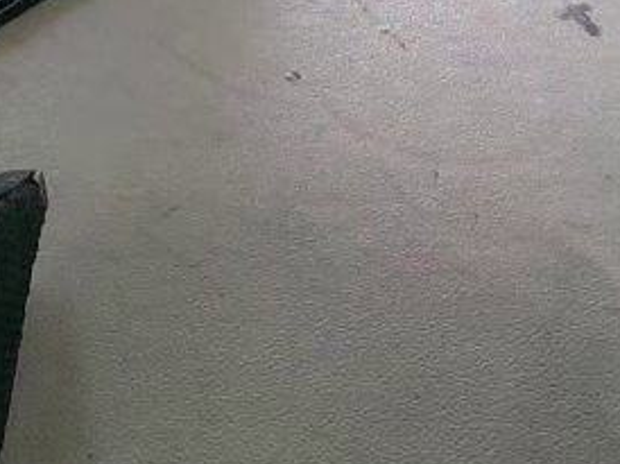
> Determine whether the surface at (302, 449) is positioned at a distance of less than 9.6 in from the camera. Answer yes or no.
Yes.
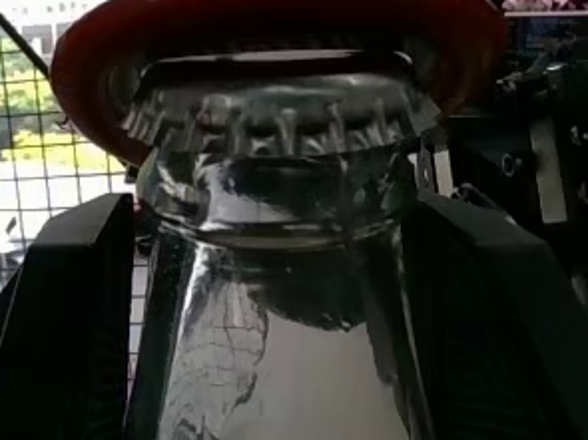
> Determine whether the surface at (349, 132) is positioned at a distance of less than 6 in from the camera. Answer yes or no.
Yes.
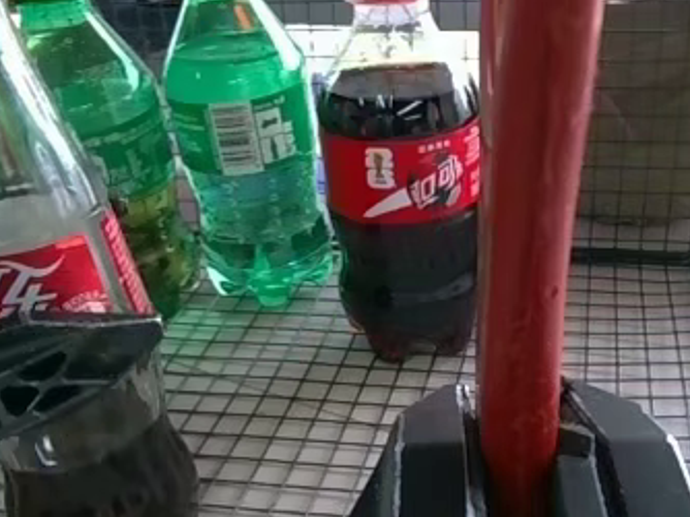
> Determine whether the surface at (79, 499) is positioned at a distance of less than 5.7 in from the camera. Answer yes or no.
No.
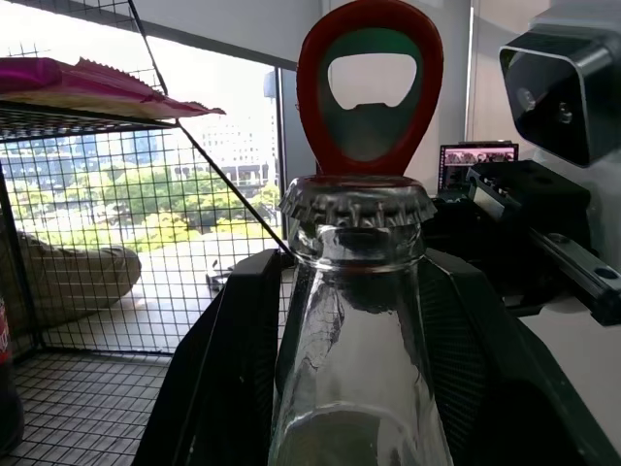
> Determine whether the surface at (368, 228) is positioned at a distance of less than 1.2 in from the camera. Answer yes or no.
No.
